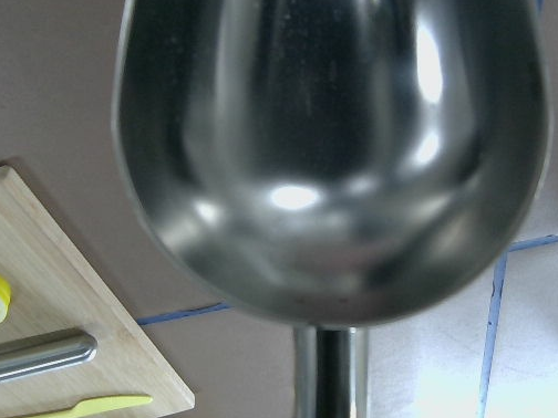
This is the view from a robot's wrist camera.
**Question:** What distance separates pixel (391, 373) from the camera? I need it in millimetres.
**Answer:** 569 millimetres

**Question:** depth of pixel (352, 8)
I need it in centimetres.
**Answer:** 11.3 centimetres

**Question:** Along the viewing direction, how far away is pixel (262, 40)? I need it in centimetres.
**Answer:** 11.1 centimetres

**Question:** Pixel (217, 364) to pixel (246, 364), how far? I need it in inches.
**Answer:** 1.2 inches

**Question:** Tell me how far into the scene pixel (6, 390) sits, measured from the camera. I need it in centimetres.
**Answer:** 48.6 centimetres

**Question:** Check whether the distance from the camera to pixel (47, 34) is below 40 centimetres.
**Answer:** Yes

